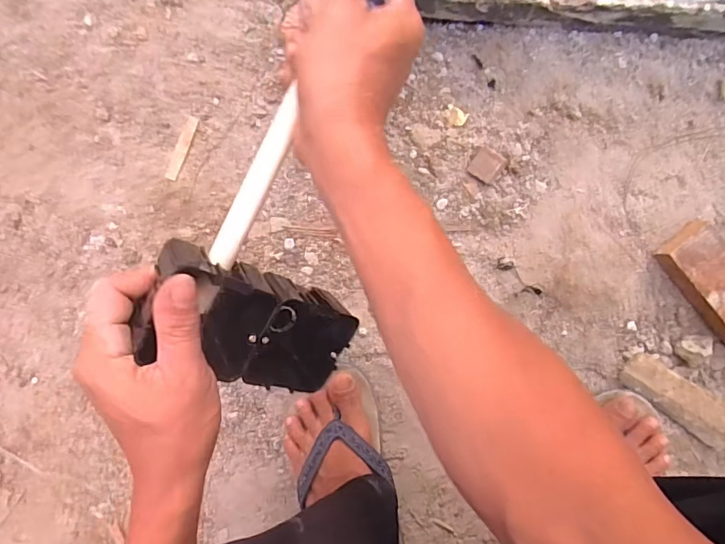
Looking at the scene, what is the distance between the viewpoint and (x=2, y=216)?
1.860 ft

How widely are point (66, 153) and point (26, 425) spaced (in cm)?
33.6

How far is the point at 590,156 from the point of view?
491 millimetres

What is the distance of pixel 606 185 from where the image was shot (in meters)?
0.489

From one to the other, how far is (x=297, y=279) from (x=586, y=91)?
365 mm

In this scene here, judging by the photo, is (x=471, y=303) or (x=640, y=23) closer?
(x=471, y=303)

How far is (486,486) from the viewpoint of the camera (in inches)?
9.87

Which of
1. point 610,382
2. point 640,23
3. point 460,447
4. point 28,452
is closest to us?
point 460,447

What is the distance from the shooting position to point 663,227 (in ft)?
1.594

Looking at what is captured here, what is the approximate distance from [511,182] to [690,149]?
180 millimetres

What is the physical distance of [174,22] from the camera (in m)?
0.539

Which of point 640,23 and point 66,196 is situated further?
point 66,196

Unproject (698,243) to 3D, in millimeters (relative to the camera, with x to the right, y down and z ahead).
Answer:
(331, -27, 458)

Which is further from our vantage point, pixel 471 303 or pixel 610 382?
pixel 610 382

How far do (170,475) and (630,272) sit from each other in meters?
0.466

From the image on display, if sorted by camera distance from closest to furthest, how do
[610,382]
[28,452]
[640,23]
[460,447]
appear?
[460,447], [640,23], [610,382], [28,452]

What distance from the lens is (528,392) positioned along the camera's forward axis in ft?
0.795

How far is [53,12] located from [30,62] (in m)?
0.062

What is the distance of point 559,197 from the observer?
0.498 meters

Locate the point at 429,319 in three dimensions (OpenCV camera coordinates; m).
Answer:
(0.037, 0.027, 0.258)

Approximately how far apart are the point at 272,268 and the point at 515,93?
0.324 metres

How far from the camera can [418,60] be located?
0.518 metres

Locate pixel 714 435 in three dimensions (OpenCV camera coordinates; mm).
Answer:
(389, 181, 502)
